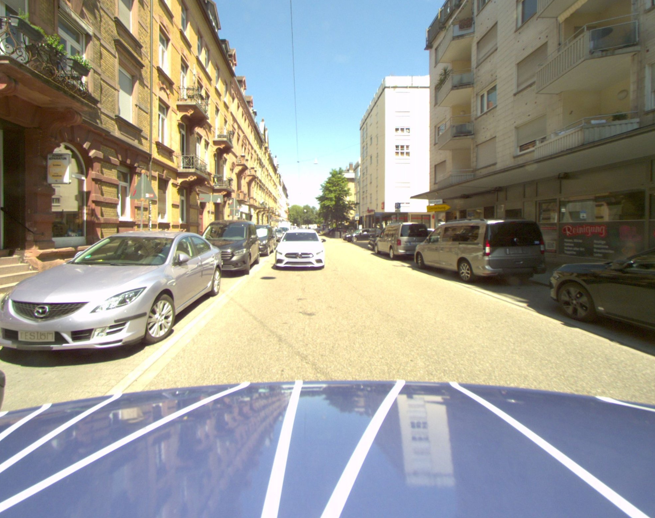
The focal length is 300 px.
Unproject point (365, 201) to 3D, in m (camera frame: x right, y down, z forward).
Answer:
(5.68, -8.97, 46.75)

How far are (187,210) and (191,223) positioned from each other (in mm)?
900

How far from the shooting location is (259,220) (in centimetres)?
4486

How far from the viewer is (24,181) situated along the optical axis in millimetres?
6292

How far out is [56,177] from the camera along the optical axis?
6.50 metres

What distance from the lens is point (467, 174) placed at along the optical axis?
54.8 feet

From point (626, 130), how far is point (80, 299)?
1288 cm

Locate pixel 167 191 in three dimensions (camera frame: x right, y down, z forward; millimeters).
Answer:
(-7923, -3285, 13913)

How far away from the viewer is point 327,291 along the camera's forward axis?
7811 mm

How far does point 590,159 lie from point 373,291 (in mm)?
7594

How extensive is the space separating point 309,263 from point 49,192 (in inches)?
323

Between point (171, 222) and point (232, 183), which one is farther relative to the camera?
point (232, 183)

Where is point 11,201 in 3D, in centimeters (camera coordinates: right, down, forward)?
(-736, -132, 623)

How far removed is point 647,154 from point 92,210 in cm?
1577

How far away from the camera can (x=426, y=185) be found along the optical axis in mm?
35463

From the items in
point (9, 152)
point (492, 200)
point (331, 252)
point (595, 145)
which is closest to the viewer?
point (9, 152)

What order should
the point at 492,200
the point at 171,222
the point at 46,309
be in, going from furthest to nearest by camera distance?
the point at 492,200 → the point at 171,222 → the point at 46,309

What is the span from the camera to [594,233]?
10.9 metres

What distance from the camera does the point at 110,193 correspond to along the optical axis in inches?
375

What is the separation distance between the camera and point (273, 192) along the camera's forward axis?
6379cm

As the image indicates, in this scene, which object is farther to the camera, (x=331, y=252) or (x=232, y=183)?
(x=232, y=183)

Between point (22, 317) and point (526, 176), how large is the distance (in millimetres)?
14589

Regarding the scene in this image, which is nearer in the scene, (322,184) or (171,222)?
(171,222)
